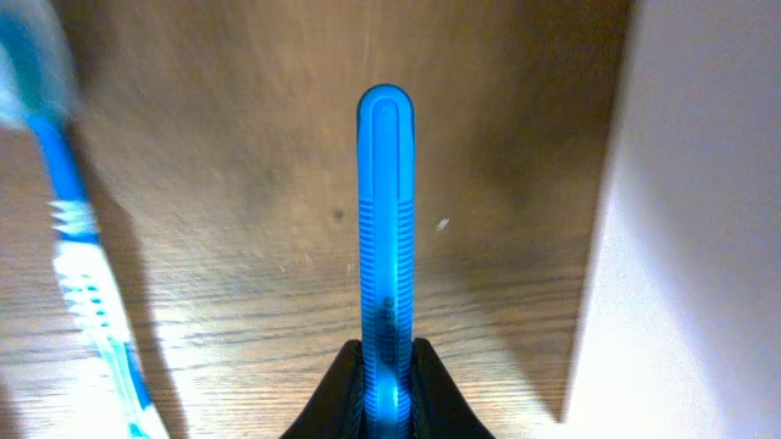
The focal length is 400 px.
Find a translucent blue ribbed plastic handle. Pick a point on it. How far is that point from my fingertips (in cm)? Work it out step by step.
Where the fingertips would meet: at (388, 360), depth ~ 9.5 cm
Translucent blue ribbed plastic handle: at (386, 116), depth ~ 6.9 cm
Forward = object depth - fingertip depth = 6.9 - 9.5 = -2.6 cm
Right of the fingertips ~ 0.0 cm
Down from the fingertips ~ -5.2 cm
Straight-line distance = sqrt(forward**2 + right**2 + down**2) = sqrt((-2.6)**2 + 0.0**2 + (-5.2)**2) = 5.8 cm
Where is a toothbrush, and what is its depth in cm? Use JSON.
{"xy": [37, 81], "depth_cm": 10.8}
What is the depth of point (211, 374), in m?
0.155
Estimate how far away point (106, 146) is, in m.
0.126
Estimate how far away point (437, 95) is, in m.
0.124
